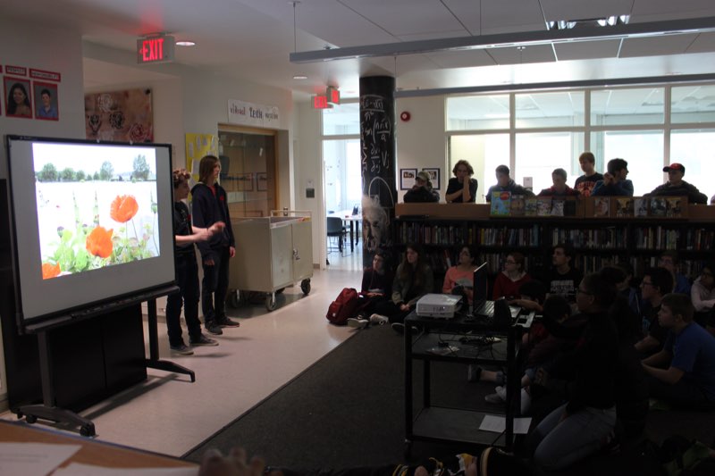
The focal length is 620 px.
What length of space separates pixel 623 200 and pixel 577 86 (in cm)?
130

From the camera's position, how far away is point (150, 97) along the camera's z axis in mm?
7285

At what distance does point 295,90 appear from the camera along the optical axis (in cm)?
981

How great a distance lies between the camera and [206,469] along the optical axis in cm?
100

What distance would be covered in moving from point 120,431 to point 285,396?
1199 millimetres

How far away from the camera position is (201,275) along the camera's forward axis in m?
7.35

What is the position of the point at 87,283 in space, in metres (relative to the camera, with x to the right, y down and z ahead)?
(-1.90, 0.32, 4.34)

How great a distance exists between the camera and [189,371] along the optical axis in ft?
17.0

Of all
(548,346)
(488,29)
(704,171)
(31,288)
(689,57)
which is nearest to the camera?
(31,288)

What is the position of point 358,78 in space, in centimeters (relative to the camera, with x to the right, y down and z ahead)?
(2, -224, 867)

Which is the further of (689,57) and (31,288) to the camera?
(689,57)

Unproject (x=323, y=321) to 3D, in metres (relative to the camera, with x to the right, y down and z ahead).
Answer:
(-0.40, 0.97, 7.22)

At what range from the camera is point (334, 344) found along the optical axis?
6.27m

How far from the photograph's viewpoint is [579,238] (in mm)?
6715

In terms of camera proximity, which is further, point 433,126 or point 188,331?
point 433,126

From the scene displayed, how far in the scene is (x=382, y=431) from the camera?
13.3 feet

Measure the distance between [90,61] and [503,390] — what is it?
5.05 m

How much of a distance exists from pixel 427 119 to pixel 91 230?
24.5 ft

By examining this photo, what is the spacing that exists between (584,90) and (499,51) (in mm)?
4018

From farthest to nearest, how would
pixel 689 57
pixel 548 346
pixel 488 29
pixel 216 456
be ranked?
1. pixel 689 57
2. pixel 488 29
3. pixel 548 346
4. pixel 216 456

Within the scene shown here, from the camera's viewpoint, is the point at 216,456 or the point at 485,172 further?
the point at 485,172

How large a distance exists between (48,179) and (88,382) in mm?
1602

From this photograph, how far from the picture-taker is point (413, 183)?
10883 millimetres
